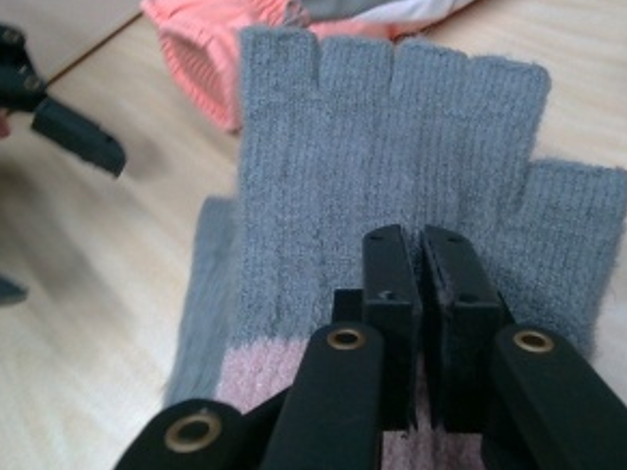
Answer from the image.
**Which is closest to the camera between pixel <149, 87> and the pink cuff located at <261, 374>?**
The pink cuff located at <261, 374>

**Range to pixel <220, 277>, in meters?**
0.199 meters

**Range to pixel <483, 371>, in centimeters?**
7.1 centimeters

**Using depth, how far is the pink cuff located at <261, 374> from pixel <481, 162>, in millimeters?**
76 millimeters

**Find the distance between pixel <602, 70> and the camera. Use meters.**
0.208 meters

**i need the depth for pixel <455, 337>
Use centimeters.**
7.1 centimeters

